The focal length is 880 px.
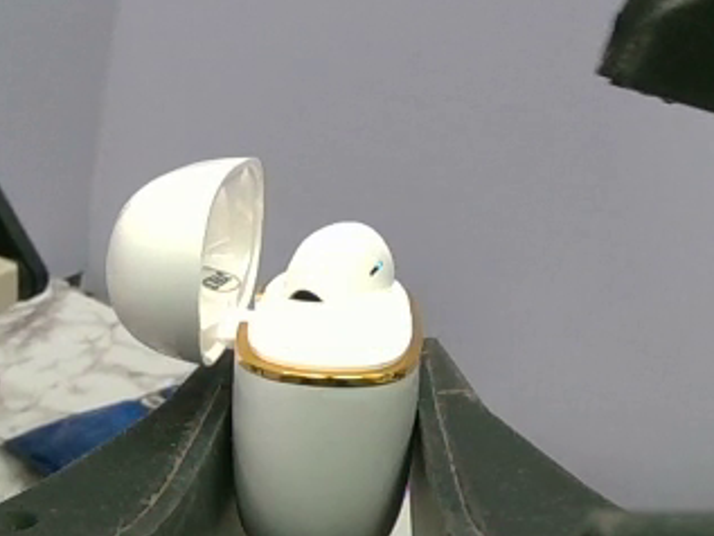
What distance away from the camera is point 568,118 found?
2.350 feet

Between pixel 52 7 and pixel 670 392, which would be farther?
pixel 52 7

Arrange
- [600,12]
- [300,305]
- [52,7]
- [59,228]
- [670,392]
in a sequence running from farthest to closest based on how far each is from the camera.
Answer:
1. [59,228]
2. [52,7]
3. [670,392]
4. [600,12]
5. [300,305]

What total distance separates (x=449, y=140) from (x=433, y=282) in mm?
131

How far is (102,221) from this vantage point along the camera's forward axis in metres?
0.971

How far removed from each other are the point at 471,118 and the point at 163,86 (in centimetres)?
32.8

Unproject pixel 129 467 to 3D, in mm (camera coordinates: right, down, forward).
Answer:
(-23, 20, 91)

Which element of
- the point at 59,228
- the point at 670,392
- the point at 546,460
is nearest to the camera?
the point at 546,460

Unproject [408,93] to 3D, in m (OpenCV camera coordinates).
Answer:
(0.046, -0.154, 0.773)

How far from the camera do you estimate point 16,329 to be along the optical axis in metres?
0.843

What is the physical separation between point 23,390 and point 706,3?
72.2 centimetres

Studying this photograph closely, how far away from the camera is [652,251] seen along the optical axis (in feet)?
2.340

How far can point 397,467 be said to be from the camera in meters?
0.114

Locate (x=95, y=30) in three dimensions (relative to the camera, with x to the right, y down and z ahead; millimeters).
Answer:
(-261, -238, 880)

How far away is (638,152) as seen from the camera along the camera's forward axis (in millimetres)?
698

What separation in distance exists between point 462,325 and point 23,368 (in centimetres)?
39.4

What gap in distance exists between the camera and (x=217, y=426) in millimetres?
105

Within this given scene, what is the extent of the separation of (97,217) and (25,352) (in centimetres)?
21.2

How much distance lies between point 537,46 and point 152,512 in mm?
686

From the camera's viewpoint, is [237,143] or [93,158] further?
[93,158]

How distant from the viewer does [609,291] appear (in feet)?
2.422

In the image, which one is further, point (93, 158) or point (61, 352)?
point (93, 158)

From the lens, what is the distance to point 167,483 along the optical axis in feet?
0.285
